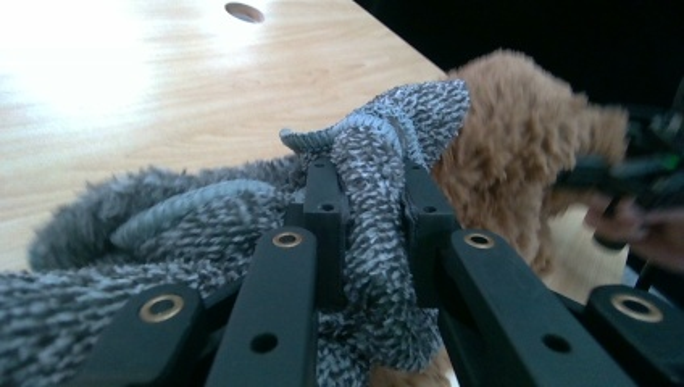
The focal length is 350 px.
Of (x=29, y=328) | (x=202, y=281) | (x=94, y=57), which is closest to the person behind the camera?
(x=29, y=328)

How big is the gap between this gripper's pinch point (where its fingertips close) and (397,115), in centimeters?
2.9

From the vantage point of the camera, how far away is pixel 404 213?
0.302ft

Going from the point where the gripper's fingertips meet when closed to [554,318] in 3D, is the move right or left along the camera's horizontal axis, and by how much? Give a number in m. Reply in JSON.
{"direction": "right", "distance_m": 0.028}

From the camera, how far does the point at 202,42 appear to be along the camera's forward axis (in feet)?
1.17

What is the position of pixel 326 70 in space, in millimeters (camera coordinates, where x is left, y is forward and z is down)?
(18, 415, -147)

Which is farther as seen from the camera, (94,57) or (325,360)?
(94,57)

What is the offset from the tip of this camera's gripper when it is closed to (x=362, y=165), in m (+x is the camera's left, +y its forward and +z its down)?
(-0.001, -0.008, -0.003)

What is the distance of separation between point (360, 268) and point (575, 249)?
14.40 inches

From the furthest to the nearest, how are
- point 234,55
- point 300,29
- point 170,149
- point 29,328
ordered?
point 300,29 > point 234,55 > point 170,149 > point 29,328

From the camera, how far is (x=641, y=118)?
25.5cm

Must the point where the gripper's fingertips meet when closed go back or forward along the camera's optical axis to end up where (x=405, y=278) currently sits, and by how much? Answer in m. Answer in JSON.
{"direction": "back", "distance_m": 0.021}

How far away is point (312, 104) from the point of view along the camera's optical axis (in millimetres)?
359

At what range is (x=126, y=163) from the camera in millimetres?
233

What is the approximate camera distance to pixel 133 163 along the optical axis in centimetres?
23.5

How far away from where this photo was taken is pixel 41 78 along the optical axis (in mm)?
253

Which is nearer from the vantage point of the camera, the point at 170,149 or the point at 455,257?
the point at 455,257

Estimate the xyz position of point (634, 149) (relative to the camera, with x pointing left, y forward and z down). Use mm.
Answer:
(-209, 248, -32)

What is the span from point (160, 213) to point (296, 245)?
4.9 centimetres

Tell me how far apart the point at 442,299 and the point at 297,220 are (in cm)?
4.1

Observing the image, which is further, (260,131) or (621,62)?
(621,62)

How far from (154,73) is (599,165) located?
352 mm

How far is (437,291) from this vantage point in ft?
0.28

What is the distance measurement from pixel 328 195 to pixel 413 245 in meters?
0.03

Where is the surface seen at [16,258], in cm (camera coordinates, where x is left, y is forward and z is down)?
(16.3, 17.5, 3.3)

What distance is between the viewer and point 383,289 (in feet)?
0.28
